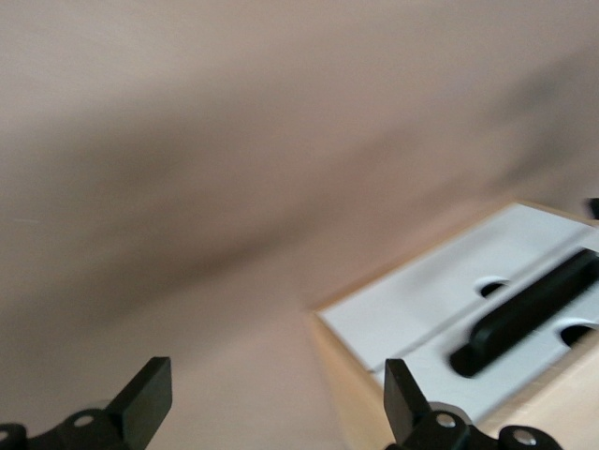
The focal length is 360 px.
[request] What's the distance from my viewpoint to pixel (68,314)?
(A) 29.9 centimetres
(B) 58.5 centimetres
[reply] (A) 29.9 centimetres
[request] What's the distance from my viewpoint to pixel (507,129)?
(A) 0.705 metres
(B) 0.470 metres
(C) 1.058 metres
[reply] (B) 0.470 metres
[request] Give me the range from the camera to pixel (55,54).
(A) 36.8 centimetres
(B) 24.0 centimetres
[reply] (B) 24.0 centimetres
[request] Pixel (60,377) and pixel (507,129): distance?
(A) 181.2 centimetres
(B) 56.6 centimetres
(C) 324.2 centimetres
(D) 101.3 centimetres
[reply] (B) 56.6 centimetres
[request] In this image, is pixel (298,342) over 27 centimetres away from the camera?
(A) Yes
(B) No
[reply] (A) Yes
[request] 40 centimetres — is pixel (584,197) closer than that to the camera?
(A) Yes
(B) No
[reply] (B) No
